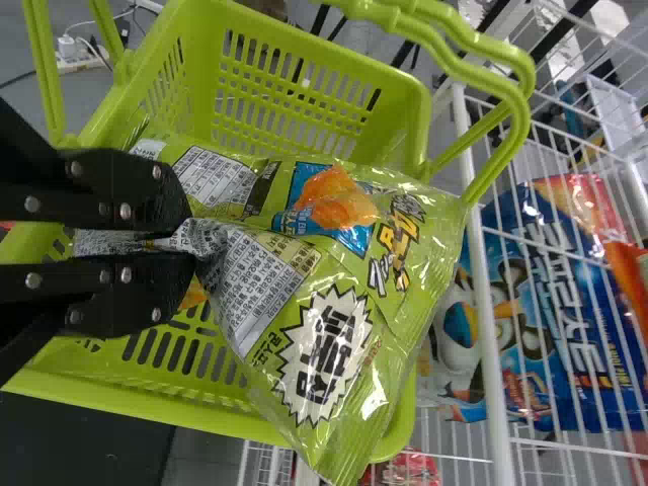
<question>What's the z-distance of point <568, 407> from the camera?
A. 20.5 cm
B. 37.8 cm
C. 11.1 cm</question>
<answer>B</answer>
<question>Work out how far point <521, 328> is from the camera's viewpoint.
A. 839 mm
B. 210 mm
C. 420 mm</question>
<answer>C</answer>
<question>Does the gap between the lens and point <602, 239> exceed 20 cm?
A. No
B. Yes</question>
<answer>B</answer>
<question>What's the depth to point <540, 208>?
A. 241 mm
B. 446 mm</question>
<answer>B</answer>
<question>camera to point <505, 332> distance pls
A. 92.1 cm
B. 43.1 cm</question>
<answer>B</answer>
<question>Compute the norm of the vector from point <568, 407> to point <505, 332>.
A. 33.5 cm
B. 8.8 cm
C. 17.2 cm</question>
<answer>B</answer>
